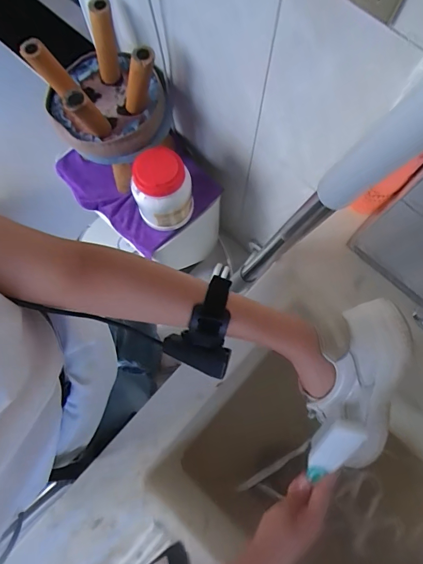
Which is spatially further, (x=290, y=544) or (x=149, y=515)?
(x=149, y=515)

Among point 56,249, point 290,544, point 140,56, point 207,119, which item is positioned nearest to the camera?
point 56,249

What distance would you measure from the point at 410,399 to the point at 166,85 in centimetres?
88.6

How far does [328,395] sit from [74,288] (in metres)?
0.265

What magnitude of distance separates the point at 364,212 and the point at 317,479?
1.181 feet

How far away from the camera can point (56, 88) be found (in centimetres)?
86.9

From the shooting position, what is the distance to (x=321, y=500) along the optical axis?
0.430 m

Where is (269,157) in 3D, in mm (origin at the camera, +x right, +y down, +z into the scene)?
(154, -330, 1039)

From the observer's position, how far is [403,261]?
1.677 feet

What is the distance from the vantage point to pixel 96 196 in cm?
109.6

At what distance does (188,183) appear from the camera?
945 millimetres

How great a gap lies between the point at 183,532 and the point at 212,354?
0.265 m

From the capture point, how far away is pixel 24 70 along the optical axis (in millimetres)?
1784

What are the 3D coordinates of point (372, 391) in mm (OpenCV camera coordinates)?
(162, 111, 395)

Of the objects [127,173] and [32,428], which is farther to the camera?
[127,173]

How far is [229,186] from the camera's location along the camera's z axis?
1193mm

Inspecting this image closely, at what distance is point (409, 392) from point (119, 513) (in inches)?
16.99

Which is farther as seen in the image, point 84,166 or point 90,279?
point 84,166

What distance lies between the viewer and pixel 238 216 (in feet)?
4.278

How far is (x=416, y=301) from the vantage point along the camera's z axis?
55.4 cm

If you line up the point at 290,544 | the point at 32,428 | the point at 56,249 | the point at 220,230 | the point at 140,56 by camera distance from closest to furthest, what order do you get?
the point at 32,428, the point at 56,249, the point at 290,544, the point at 140,56, the point at 220,230

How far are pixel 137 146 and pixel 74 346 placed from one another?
25.30 inches

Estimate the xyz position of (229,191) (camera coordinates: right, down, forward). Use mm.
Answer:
(57, -281, 1215)
